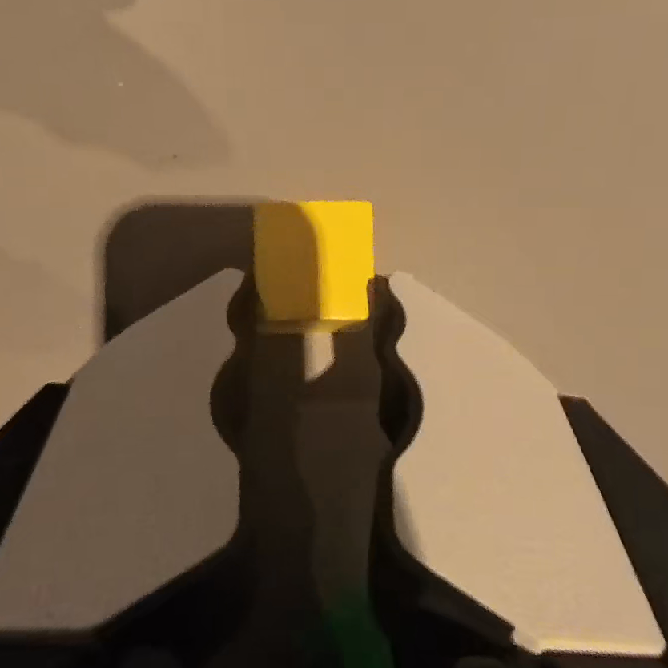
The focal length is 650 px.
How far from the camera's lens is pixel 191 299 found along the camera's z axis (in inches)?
4.36

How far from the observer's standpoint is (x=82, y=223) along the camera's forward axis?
0.504 feet

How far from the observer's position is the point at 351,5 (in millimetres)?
166

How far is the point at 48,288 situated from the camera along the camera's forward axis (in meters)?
0.152

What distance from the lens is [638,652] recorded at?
6.2 cm

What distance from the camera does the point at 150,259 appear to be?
6.09 inches

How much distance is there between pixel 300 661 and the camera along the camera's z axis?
0.488ft
